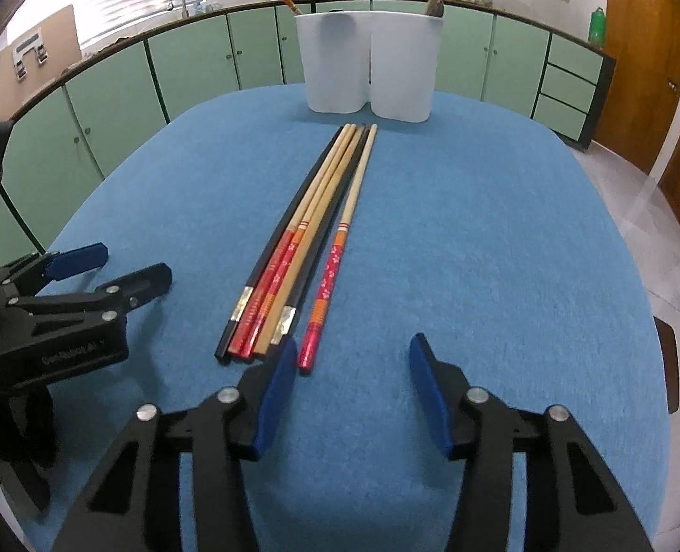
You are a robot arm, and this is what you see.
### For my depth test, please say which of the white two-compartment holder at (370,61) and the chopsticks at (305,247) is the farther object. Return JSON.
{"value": "white two-compartment holder"}

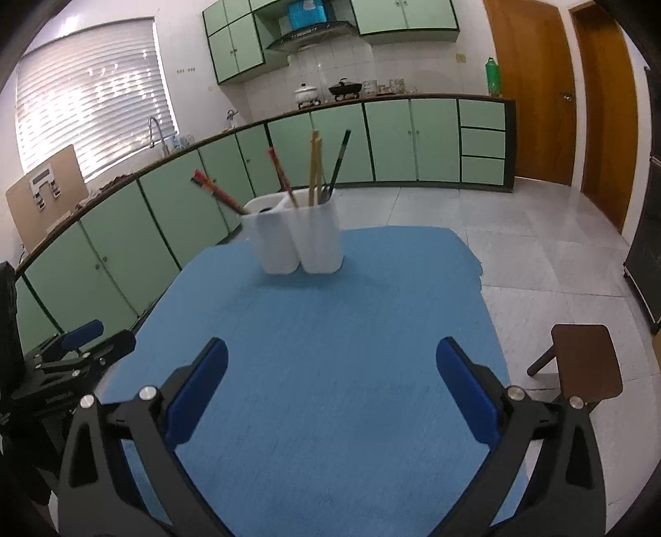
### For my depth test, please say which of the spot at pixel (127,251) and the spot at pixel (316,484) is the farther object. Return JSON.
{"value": "spot at pixel (127,251)"}

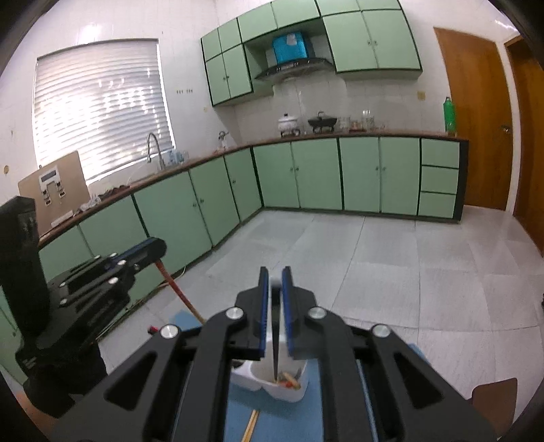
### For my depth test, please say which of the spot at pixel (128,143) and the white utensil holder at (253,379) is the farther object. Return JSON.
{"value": "spot at pixel (128,143)"}

